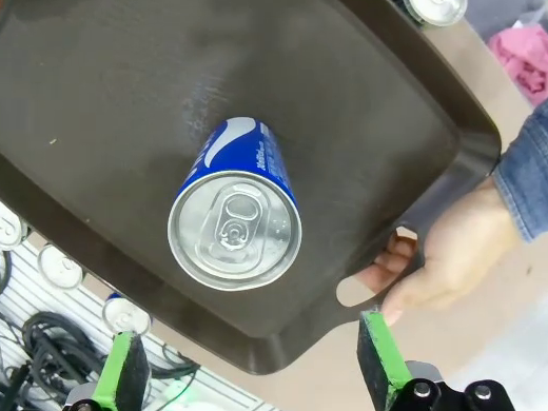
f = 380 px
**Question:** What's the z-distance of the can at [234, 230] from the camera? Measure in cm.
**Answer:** ~20.3 cm

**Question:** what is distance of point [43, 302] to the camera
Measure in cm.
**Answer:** ~66.5 cm

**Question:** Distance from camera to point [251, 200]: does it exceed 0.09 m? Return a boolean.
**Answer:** True

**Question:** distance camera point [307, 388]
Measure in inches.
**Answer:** ~22.3 in

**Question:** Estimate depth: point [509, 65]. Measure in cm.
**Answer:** ~110.0 cm

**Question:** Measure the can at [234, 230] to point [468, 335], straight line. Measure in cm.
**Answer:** ~52.7 cm

